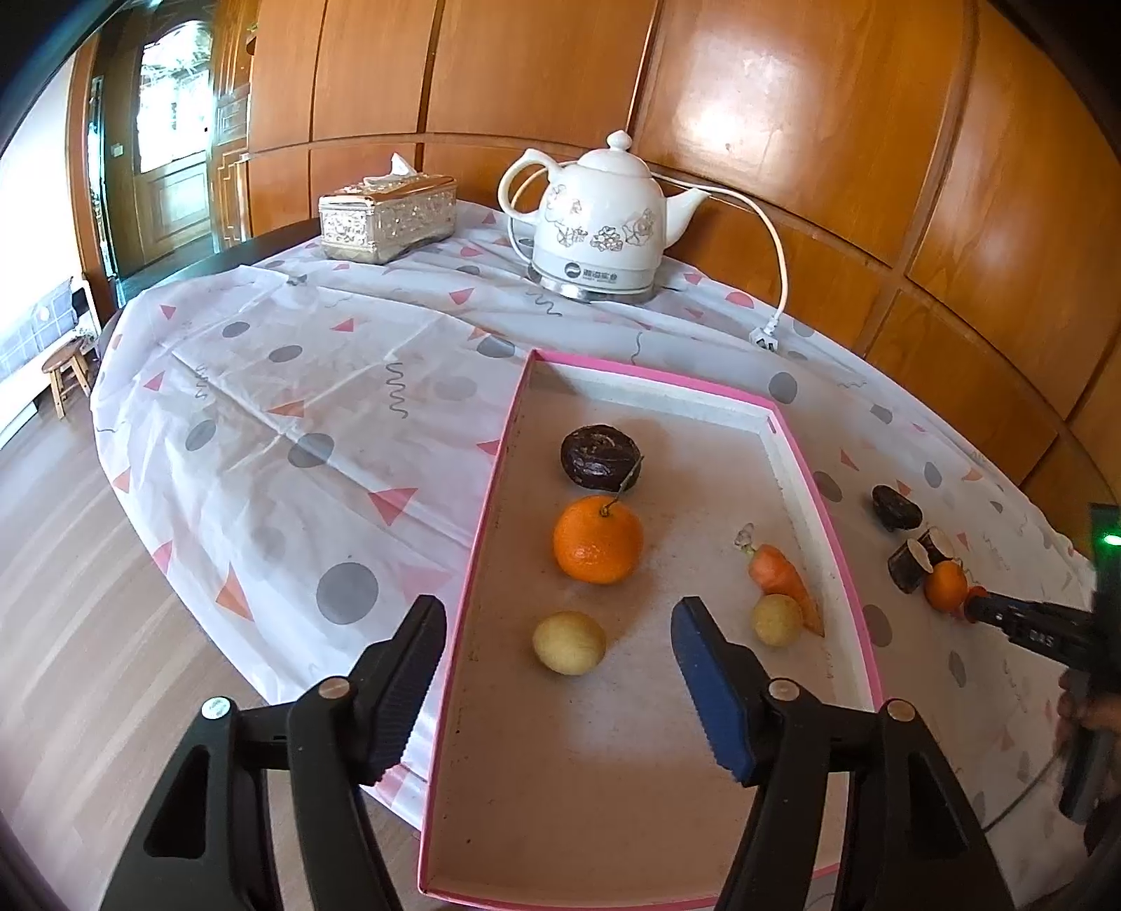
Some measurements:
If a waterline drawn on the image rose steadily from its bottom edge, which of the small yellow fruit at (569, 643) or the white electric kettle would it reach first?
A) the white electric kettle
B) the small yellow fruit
B

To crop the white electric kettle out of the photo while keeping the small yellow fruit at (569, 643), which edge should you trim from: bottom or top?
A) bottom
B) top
B

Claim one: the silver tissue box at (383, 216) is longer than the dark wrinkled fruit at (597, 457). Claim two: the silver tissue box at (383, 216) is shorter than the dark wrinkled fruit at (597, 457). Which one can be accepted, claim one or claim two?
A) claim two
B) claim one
B

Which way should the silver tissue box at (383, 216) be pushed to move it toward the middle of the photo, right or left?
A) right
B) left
A

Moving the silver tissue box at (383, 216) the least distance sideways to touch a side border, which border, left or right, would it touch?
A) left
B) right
A

